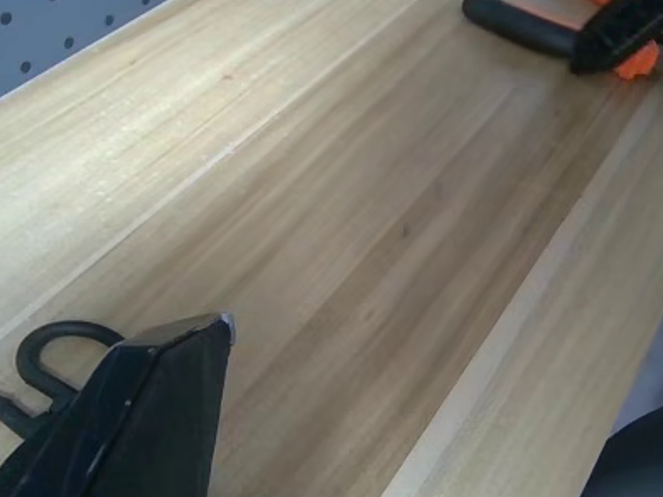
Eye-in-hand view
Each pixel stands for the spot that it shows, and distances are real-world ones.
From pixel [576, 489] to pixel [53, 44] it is 291 millimeters.
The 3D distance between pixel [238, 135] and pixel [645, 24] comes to 202 millimeters.
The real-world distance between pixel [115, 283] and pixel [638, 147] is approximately 244 millimeters.
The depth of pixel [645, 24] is 312 millimeters.
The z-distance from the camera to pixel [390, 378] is 235 millimeters.
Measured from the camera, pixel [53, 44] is 320 millimeters away.
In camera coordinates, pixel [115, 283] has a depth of 253 millimeters.
